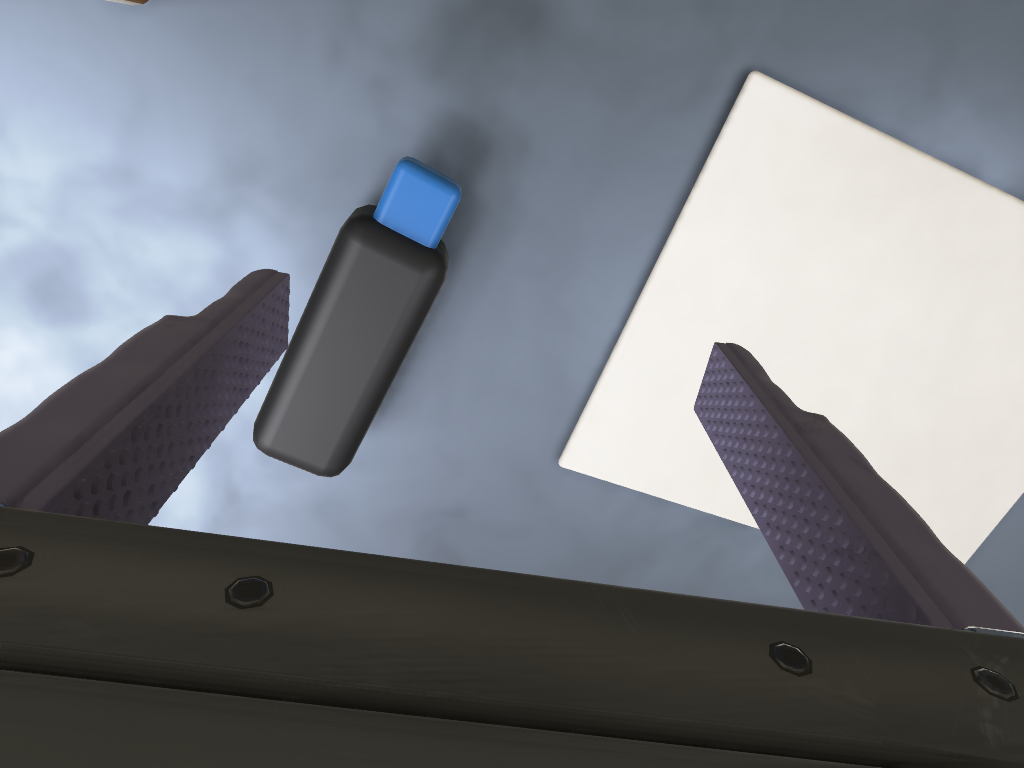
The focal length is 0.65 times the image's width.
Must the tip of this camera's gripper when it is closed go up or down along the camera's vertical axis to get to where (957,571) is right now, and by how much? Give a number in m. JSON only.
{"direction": "down", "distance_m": 0.044}

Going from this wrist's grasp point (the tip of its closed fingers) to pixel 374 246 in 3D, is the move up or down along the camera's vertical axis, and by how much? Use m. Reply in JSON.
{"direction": "up", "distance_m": 0.045}

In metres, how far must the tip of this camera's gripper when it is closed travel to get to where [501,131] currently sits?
0.145

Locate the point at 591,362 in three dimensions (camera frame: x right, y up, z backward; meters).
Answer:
(0.043, 0.012, -0.361)

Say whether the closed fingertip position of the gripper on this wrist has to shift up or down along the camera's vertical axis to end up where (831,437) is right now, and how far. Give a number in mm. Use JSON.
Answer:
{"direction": "down", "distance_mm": 25}

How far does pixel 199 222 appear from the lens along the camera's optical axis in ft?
1.038

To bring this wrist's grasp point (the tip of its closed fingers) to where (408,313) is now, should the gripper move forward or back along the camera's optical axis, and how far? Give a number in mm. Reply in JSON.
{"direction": "forward", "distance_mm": 88}

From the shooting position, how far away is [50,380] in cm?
34.4

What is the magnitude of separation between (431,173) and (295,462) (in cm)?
15.0

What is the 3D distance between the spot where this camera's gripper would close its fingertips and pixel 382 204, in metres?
0.111

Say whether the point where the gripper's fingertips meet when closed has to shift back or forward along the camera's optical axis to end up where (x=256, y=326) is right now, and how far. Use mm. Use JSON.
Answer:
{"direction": "back", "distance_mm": 35}

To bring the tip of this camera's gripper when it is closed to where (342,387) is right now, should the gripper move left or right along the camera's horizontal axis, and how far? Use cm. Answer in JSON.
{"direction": "left", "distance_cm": 7.4}

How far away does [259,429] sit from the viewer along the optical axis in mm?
318

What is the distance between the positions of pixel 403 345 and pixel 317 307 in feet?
0.133

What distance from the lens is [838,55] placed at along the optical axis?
30.6 centimetres

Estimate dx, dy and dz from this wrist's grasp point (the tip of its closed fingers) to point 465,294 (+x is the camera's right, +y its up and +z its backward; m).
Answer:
(-0.020, 0.033, -0.132)

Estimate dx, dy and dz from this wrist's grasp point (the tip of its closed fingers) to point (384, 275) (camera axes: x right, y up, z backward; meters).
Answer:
(-0.051, 0.034, -0.080)

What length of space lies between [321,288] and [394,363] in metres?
0.046

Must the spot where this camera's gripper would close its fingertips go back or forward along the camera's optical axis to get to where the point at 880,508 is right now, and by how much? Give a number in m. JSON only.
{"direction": "back", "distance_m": 0.079}

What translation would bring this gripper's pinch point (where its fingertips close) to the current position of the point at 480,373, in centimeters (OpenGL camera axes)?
(-1.3, -0.7, -15.1)
